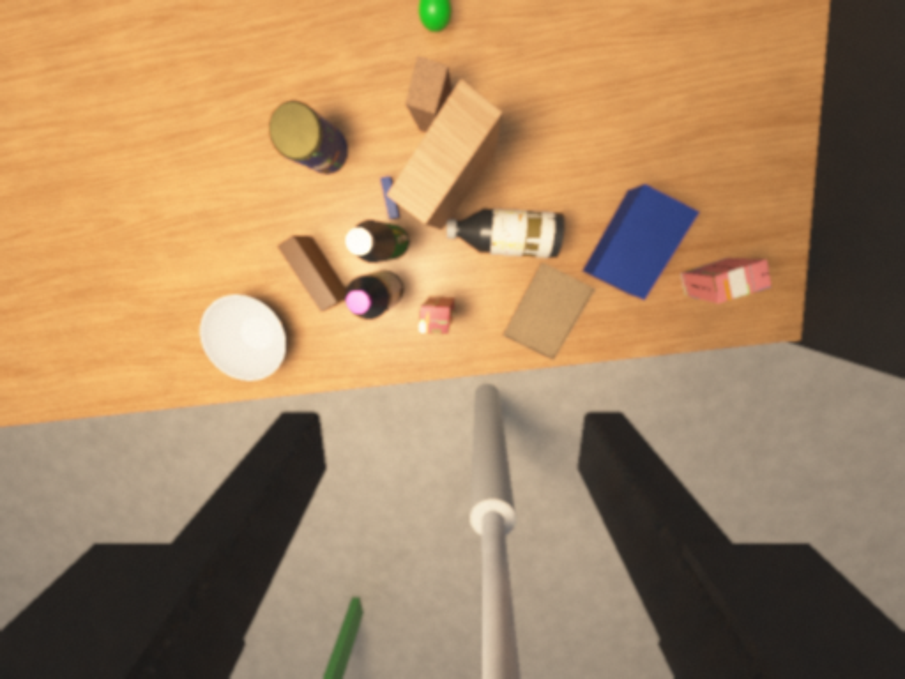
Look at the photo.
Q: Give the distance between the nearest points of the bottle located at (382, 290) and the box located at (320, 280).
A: 27 mm
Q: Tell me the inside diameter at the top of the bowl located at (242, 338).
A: 144 mm
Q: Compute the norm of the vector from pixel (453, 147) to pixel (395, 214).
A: 219 mm
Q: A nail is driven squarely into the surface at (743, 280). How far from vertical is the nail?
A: 1°
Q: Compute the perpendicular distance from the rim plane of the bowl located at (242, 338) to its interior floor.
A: 43 mm
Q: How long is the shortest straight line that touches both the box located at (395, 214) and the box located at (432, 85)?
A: 81 mm
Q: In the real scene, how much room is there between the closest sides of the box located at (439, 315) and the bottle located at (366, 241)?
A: 80 mm
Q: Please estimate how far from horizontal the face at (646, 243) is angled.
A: 0°
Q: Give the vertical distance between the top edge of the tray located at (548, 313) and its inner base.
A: 10 mm
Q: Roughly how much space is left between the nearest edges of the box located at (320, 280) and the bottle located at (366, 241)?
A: 84 mm
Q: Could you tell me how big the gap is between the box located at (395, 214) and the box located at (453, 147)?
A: 27 mm
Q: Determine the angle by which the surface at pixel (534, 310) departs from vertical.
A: 90°
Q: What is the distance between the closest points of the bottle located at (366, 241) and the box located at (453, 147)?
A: 36 mm
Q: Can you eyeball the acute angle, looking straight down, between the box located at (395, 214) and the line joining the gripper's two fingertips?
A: 79°
